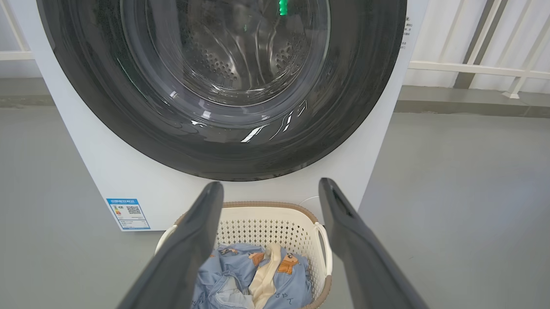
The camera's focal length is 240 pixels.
> Tell me if the basket near <259, 207> is farther away than the spot at pixel <432, 50>.
nope
> Find the depth of the spot at pixel <410, 25>. In centimetres, please. Tell me briefly.
Approximately 34.6 cm.
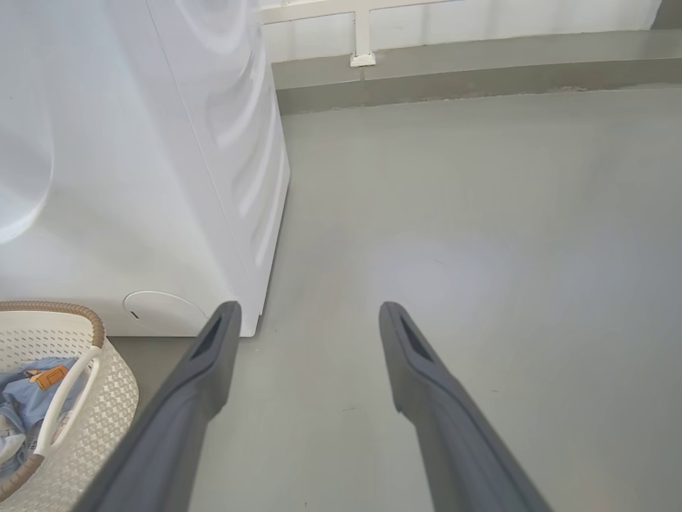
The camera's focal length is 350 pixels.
> Tell me if the washing machine near <128, 177> is farther away than the spot at pixel <432, 259>.
nope
> Find the depth of the spot at pixel <6, 178>. In centimetres, please. Tell me briefly.
Approximately 29.2 cm.
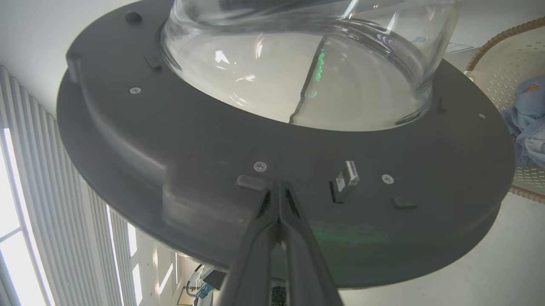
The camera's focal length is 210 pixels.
> Find the depth of the spot at pixel <501, 75>. In centimetres, please. Tell me briefly.
Approximately 33.3 cm.
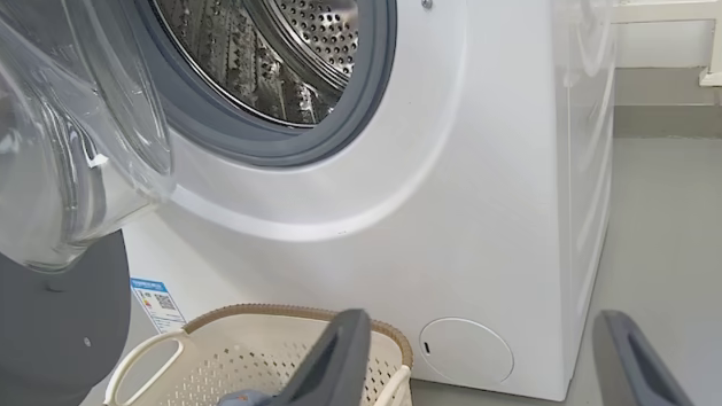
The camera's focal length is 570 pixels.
> Find the depth of the basket near <235, 362>. In centimetres, please. Tell me briefly.
Approximately 67.8 cm.
